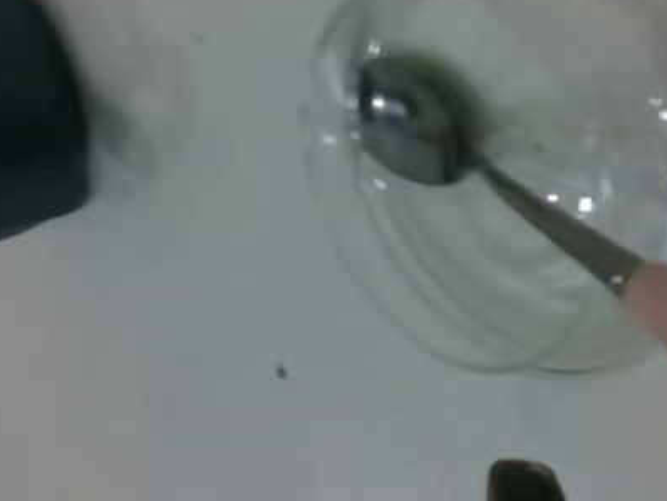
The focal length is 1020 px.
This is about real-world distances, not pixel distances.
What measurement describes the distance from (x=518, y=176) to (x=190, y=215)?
13.5 centimetres

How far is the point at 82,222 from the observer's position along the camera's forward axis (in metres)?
0.373

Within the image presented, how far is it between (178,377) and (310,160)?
0.129m

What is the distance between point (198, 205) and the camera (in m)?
0.306

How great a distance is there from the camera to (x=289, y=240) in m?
0.276

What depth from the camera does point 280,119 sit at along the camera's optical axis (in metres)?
0.260

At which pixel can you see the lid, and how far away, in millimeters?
[532, 146], 199 millimeters

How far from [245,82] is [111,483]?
0.235m

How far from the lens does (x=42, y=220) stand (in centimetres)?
29.9

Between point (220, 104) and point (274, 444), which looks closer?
point (220, 104)

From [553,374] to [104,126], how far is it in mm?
183

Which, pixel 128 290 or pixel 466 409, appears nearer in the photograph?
pixel 466 409

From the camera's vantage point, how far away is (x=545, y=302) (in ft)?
0.690

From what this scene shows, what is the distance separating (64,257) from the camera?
397 mm

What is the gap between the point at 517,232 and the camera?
209mm

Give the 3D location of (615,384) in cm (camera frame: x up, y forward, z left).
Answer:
(-2.7, 20.3, -5.6)

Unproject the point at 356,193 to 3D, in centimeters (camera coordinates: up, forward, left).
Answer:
(1.4, 24.6, -0.5)

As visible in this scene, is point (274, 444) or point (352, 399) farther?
point (274, 444)
